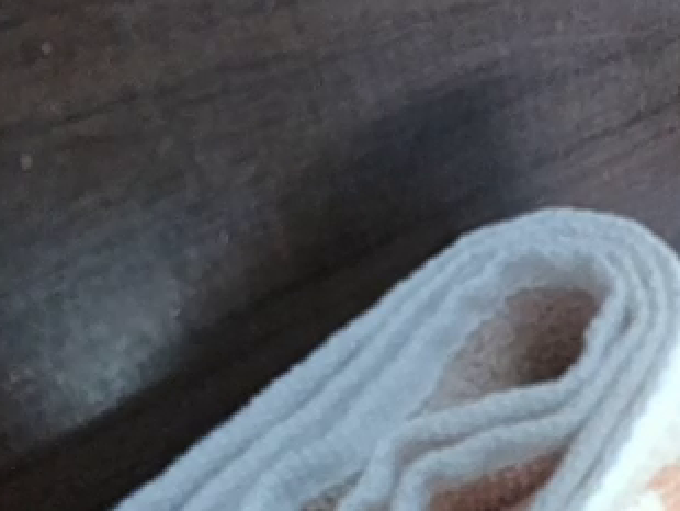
- Which lies at the greater depth: the point at (x=492, y=117) or the point at (x=656, y=457)? Answer in JSON.
- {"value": "point at (x=492, y=117)"}
- Which object lies further away from the lens, the point at (x=529, y=40) or the point at (x=112, y=468)? Answer in JSON.
- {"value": "point at (x=529, y=40)"}
- Please report the distance between the lens and the point at (x=316, y=284). Use inches. Roughly is fine. Answer in JSON.
- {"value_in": 3}
